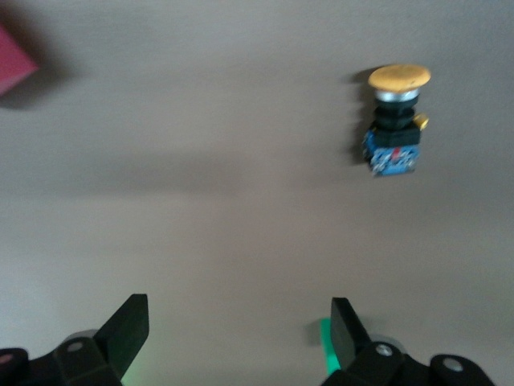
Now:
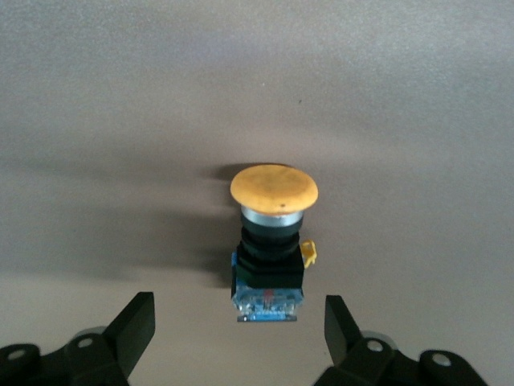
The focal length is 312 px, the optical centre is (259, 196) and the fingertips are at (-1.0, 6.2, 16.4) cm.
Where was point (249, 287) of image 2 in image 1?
[384, 149]
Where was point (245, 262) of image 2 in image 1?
[380, 132]
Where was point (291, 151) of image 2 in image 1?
[406, 54]
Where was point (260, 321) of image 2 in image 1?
[390, 174]
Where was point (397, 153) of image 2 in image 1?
[484, 45]
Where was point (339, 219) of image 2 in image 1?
[441, 99]
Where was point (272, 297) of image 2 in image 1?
[399, 154]
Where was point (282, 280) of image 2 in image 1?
[406, 139]
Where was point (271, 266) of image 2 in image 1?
[399, 130]
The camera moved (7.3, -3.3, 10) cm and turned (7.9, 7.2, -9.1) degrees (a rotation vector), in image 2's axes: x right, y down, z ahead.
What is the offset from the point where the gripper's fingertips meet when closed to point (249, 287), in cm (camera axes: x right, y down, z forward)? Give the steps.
Same point in image 1: (384, 149)
Lens distortion: small
With the camera's turn undone = (384, 149) rotated by (-7.9, -7.2, 9.1) degrees = (342, 210)
Parallax in x = 342 - 249 = 93 px
Pixels from centre = 342 - 259 = 83 px
Depth = (focal length × move right - pixels from centre × move ahead) / parallax = (312 × 7.3 - 83 × 10) / 93 = (2277.6 - 830) / 93 = 1447.6 / 93 = 15.6 cm
Right of the camera = (x - centre x) × depth / focal length = (249 - 259) × 15.6 / 312 = -0.5 cm
Down from the camera = (y - centre y) × depth / focal length = (287 - 196) × 15.6 / 312 = 4.5 cm
From the fingertips = (right, down, depth) - fingertips = (-0.5, 4.5, 15.6) - (-1.0, 6.2, 16.4) = (0.5, -1.7, -0.8) cm
Between the fingers? maybe
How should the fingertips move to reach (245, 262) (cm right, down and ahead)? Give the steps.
Same point in image 1: (380, 132)
Lens distortion: small
With the camera's turn undone = (380, 132) rotated by (-7.9, -7.2, 9.1) degrees = (340, 193)
Parallax in x = 340 - 245 = 95 px
Pixels from centre = 340 - 259 = 81 px
Depth = (focal length × move right - pixels from centre × move ahead) / parallax = (312 × 7.3 - 81 × 10) / 95 = (2277.6 - 810) / 95 = 1467.6 / 95 = 15.4 cm
Right of the camera = (x - centre x) × depth / focal length = (245 - 259) × 15.4 / 312 = -0.7 cm
Down from the camera = (y - centre y) × depth / focal length = (262 - 196) × 15.4 / 312 = 3.3 cm
From the fingertips = (right, down, depth) - fingertips = (-0.7, 3.3, 15.4) - (-1.0, 6.2, 16.4) = (0.3, -2.9, -1.0) cm
Between the fingers? no
